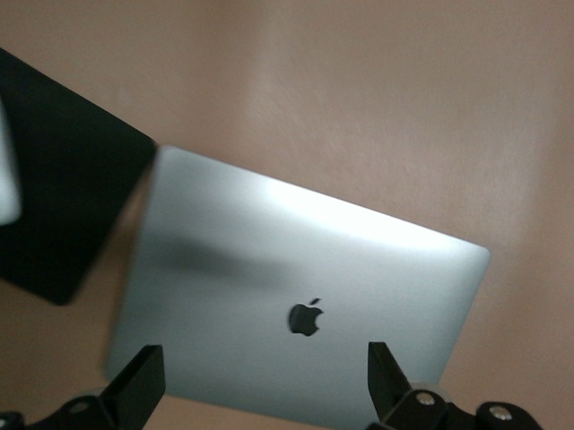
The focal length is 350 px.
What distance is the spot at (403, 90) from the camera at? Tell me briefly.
Depth: 294 mm.

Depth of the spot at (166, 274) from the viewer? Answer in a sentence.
That's 289 mm.

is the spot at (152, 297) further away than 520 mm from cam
No

